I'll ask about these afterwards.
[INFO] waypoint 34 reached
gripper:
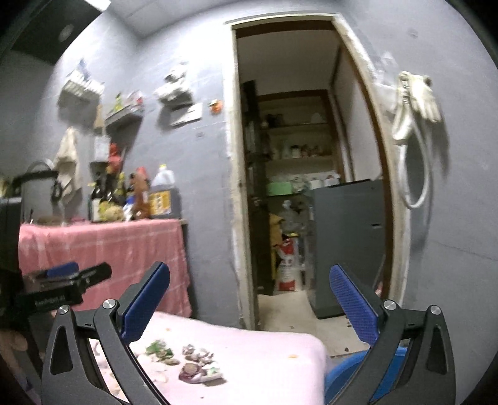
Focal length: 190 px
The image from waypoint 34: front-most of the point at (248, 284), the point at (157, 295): The point at (157, 295)
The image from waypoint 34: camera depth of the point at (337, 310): 1.015 meters
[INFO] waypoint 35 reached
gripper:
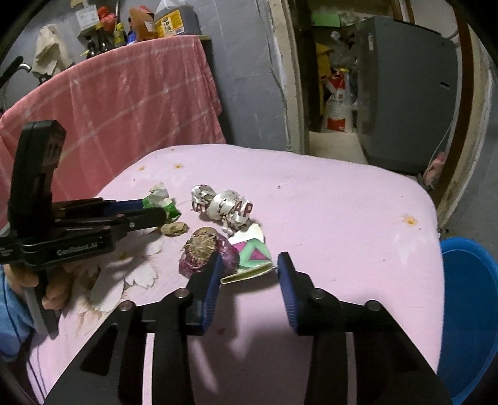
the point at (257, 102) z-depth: 0.566 meters
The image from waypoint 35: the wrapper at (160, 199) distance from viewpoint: 0.180 meters
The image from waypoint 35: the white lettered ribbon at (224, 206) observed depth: 0.150 meters
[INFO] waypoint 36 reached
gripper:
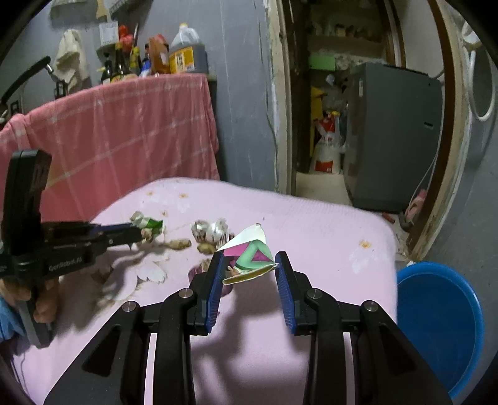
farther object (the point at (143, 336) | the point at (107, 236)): The point at (107, 236)
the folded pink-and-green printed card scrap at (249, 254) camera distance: 0.131 meters
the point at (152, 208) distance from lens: 0.281 meters
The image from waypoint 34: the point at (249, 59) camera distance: 1.363 meters
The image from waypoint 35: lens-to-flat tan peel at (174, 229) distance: 0.169 meters
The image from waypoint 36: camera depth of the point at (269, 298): 0.147 meters
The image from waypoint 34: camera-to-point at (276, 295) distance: 1.532 meters
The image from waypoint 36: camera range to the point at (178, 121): 0.463 meters
